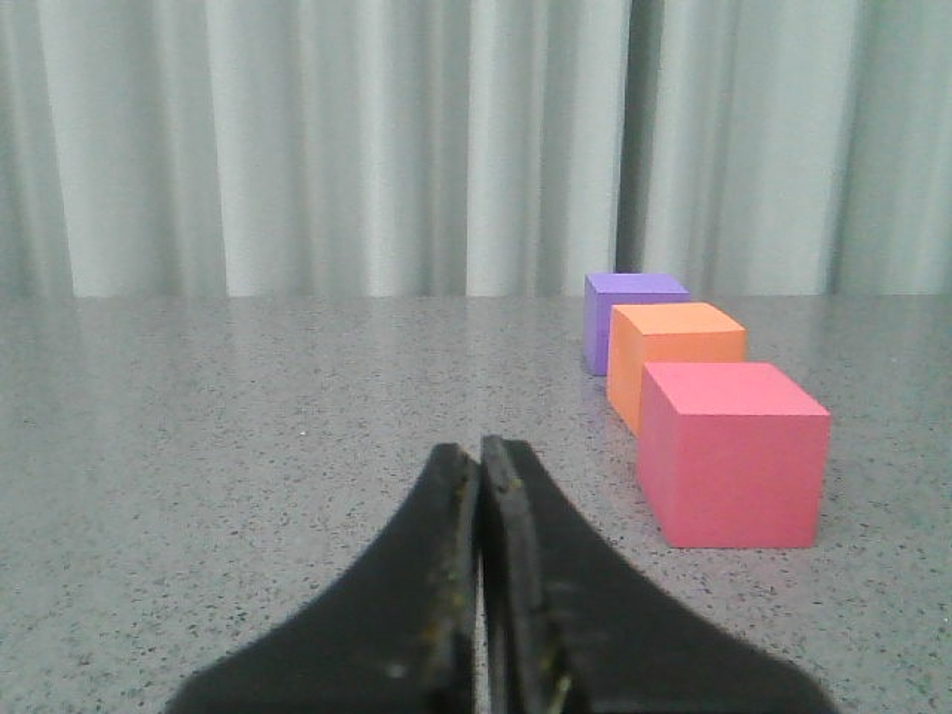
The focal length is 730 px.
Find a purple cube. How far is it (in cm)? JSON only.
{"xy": [606, 289], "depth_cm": 48.8}
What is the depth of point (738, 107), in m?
0.710
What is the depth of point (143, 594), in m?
0.273
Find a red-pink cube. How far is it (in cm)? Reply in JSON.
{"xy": [732, 439], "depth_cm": 28.9}
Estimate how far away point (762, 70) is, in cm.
69.3
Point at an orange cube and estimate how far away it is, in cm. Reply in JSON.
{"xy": [679, 330], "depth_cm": 38.9}
